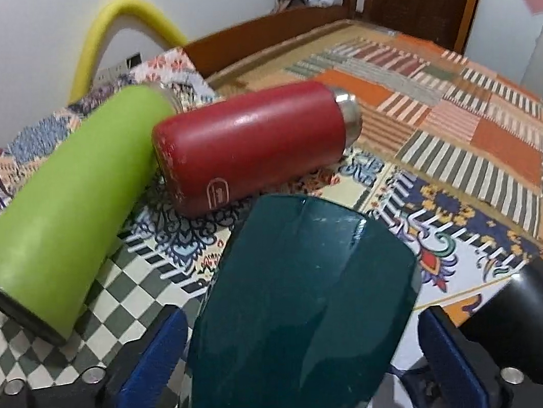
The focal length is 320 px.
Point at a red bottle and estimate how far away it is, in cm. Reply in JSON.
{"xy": [221, 152], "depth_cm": 15.4}
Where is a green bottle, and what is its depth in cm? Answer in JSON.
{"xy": [300, 323], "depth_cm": 7.7}
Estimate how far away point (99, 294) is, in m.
0.146
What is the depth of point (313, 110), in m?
0.173
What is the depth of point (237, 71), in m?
0.705
